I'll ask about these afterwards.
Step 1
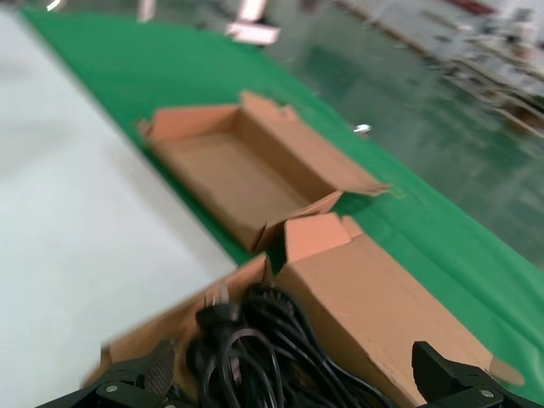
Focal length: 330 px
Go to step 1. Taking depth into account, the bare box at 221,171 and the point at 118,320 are 274 millimeters apart.
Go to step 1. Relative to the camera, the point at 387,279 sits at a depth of 456 millimeters.
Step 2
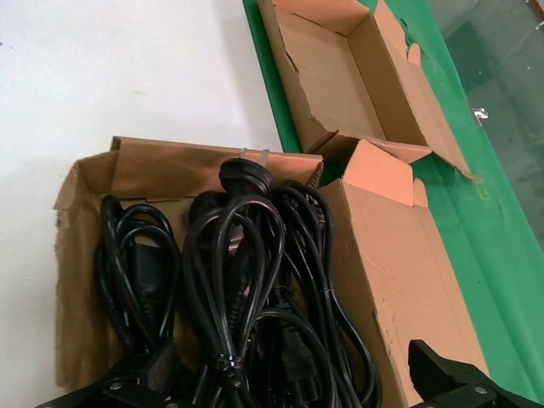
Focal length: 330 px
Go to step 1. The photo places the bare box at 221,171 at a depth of 514 millimeters.
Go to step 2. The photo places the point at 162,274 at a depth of 209 millimeters.
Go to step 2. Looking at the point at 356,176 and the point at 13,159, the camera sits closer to the point at 13,159.
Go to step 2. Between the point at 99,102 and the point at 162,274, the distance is 147 millimeters.
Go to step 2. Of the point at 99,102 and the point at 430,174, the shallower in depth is the point at 99,102.
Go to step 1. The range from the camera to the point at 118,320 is 296 millimeters.
